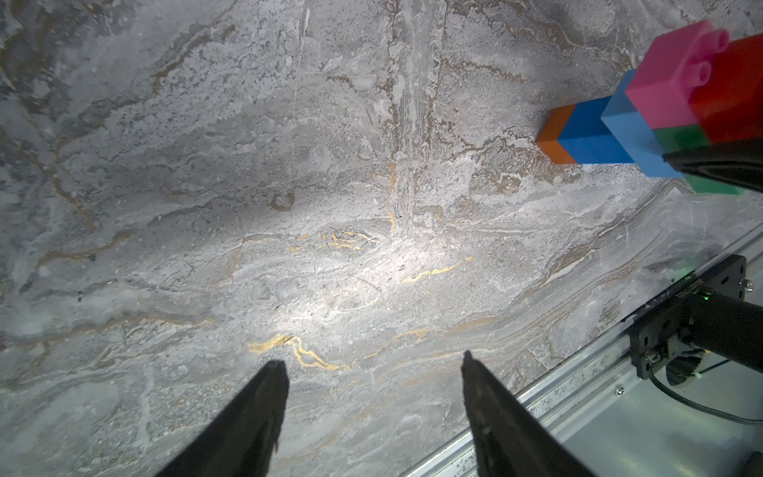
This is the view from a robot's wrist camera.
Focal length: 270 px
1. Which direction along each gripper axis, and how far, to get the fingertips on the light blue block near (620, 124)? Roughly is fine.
142 mm right, 67 mm up and 101 mm forward to get there.
